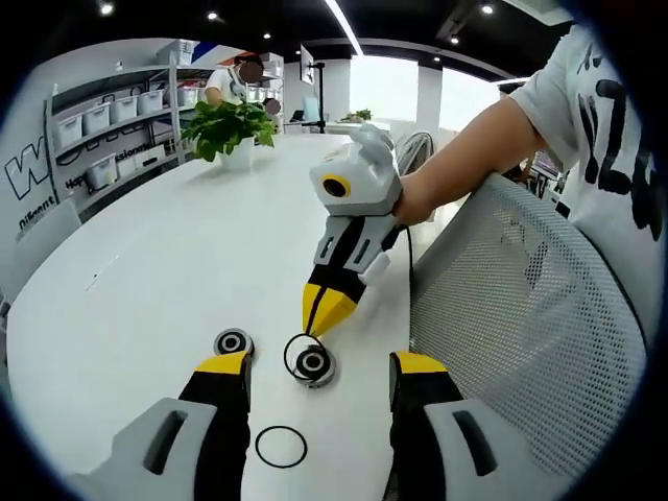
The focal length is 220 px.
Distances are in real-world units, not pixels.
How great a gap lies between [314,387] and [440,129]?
18.717 feet

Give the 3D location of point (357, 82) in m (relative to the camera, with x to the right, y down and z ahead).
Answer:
(0.681, -4.103, 4.135)

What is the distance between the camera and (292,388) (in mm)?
179

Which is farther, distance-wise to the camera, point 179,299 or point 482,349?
point 179,299

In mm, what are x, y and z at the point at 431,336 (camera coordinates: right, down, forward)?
(124, 100, 234)

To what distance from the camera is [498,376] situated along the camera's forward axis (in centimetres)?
12.9

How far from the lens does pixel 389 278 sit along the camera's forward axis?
30.5 cm

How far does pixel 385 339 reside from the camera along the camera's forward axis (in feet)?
0.741

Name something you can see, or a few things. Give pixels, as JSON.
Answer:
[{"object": "loose rubber ring", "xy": [258, 446]}]

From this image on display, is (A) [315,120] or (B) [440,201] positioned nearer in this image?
(B) [440,201]

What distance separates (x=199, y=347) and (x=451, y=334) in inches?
11.15

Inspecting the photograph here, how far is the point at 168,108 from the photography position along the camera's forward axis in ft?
5.131

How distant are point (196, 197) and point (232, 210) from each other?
0.640 ft

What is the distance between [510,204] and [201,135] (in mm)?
872

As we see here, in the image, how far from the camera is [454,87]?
349.6 cm

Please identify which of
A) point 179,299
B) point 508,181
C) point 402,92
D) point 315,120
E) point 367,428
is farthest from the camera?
point 402,92

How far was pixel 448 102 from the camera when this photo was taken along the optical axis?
379.0 centimetres

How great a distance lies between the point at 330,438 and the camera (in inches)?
5.52
